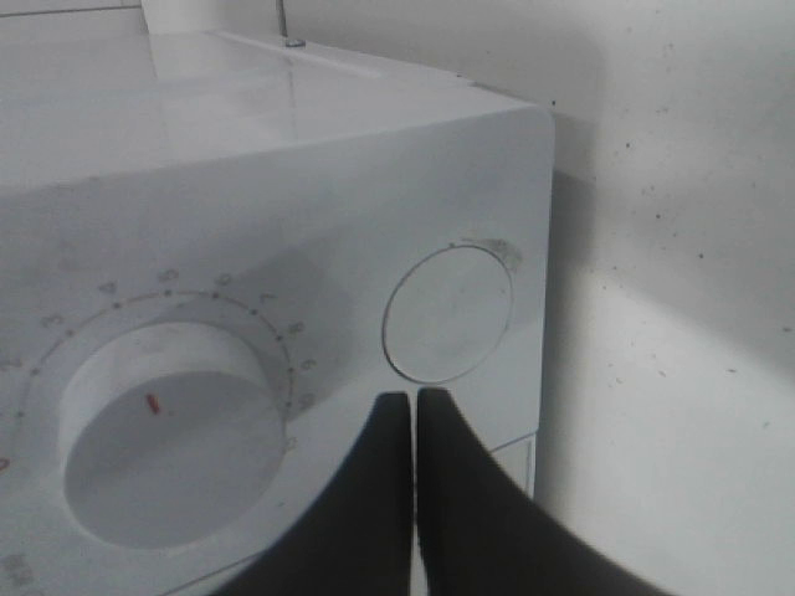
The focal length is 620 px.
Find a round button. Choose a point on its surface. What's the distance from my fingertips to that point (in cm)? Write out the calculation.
Where the fingertips would meet: at (398, 436), depth ≈ 12.0 cm
Round button: at (447, 314), depth ≈ 14.3 cm
Forward = object depth - fingertip depth = 14.3 - 12.0 = 2.3 cm
Right of the fingertips ≈ 1.1 cm
Down from the fingertips ≈ -2.2 cm
Straight-line distance = √(forward² + right² + down²) = √(2.3² + 1.1² + (-2.2)²) = 3.4 cm
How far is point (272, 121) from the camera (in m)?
0.132
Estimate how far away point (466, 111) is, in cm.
13.1
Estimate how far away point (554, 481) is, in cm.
19.8
